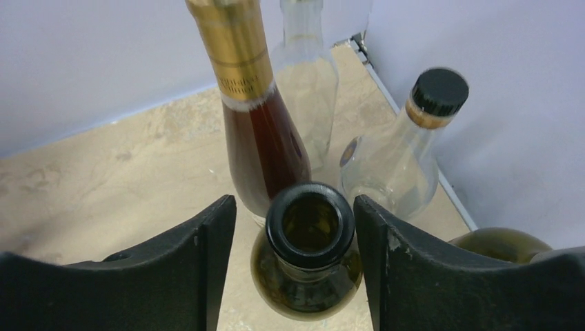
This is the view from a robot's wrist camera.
Assuming the black cap at pixel (x=439, y=92) and the dark bottle at pixel (x=305, y=265) were identical in real size, which would cover fewer pixels, the black cap at pixel (x=439, y=92) or the dark bottle at pixel (x=305, y=265)? the black cap
If the picture were mirrored top-to-bottom, would the dark bottle at pixel (x=305, y=265) then sit nearer the bottom edge than the wine bottle at pixel (x=267, y=153)? no
If I put my fingers on the left side of the black cap at pixel (x=439, y=92), from the camera's view, are they between the black cap at pixel (x=439, y=92) and the wine bottle at pixel (x=267, y=153)? yes
To swap the black cap at pixel (x=439, y=92) and the dark bottle at pixel (x=305, y=265), which way should someone at the camera slide the dark bottle at pixel (x=305, y=265), right or left? right
Suppose a laser rangefinder on the camera measures both. Which reflection returns later, the black cap at pixel (x=439, y=92) or the dark bottle at pixel (x=305, y=265)? the black cap
